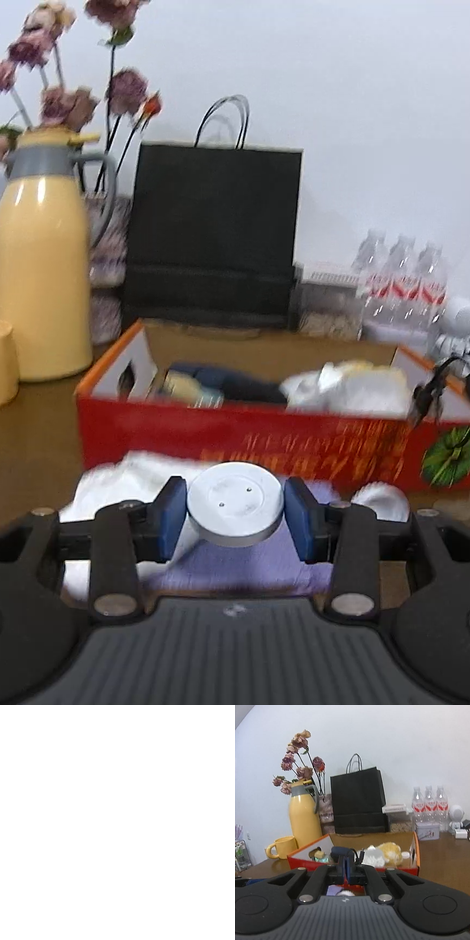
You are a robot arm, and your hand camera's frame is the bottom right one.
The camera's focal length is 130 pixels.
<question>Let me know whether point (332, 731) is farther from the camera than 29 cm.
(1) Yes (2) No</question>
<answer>1</answer>
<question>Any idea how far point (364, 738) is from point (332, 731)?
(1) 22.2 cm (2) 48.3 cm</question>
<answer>1</answer>
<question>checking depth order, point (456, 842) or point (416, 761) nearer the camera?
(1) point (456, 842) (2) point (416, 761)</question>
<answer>1</answer>
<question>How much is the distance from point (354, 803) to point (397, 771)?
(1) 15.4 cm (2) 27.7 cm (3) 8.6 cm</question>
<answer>2</answer>
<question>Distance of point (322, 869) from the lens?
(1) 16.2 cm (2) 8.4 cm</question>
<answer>2</answer>
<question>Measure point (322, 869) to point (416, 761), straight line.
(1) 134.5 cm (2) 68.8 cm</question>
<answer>2</answer>
